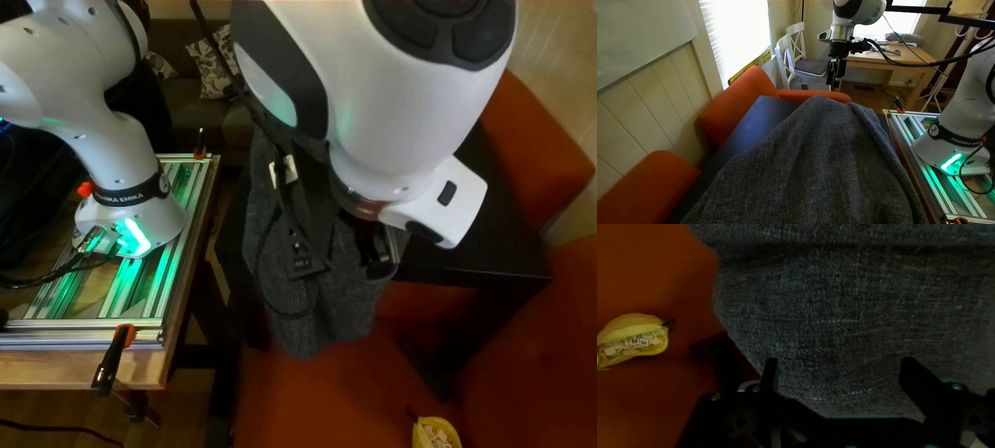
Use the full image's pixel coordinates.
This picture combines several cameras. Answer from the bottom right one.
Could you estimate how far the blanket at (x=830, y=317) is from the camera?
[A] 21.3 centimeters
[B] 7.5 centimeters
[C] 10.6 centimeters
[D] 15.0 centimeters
A

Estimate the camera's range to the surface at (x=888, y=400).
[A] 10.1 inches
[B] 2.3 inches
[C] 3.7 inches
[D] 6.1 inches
A

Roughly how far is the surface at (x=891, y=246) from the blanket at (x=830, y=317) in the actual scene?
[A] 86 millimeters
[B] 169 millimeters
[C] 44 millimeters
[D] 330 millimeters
A

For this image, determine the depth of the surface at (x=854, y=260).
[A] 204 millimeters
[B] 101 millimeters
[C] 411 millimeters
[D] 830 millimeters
A

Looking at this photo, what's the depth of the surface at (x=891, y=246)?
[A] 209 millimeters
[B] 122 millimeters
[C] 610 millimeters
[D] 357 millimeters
A

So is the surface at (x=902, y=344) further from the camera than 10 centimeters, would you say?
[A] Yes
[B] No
A

